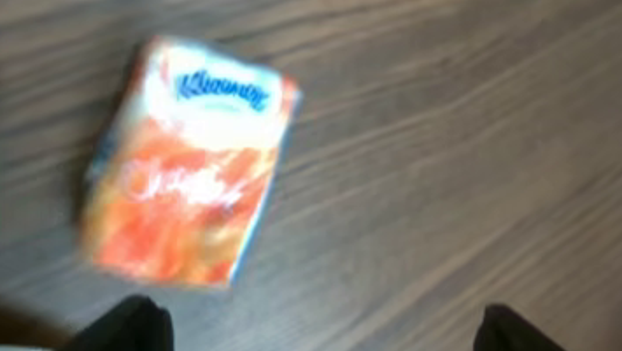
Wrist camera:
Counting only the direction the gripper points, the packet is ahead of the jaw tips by 3.1 in.
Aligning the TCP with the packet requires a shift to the left.
